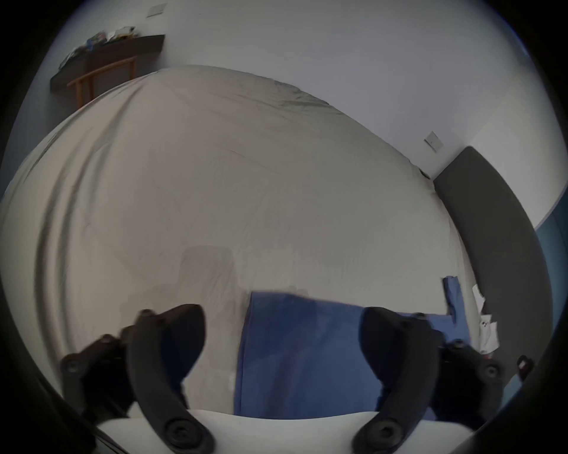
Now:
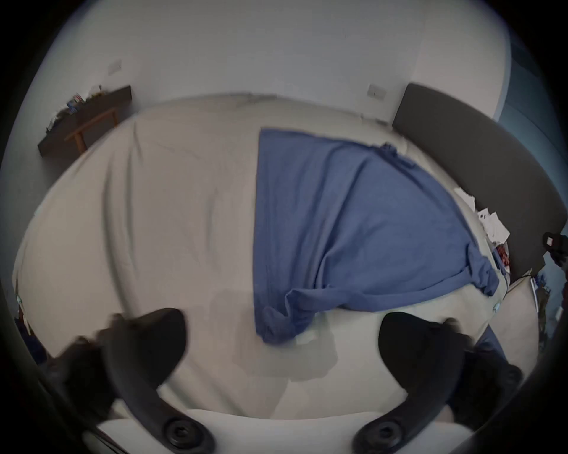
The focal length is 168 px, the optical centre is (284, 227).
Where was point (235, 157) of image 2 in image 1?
[261, 274]
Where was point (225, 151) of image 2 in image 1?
[242, 243]
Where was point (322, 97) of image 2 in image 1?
[378, 124]
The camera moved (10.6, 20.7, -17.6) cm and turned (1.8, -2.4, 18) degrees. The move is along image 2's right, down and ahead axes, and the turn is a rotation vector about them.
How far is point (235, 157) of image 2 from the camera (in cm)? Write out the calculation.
In image 1: (261, 274)
Lens distortion: too large to triangulate
Estimated depth ≈ 33.4 cm
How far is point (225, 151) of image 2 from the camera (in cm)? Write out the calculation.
In image 1: (242, 243)
Lens distortion: too large to triangulate
Estimated depth ≈ 34.6 cm
